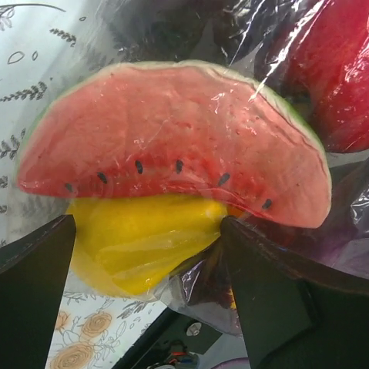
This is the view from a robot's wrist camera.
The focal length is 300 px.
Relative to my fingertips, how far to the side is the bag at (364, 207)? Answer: Right 4.0 inches
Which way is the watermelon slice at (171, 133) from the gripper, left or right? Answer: Right
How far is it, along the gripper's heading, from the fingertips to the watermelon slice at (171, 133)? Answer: Around 0.6 inches
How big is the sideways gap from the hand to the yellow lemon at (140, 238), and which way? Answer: Left 0.1 inches
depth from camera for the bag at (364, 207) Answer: Around 5.5 inches
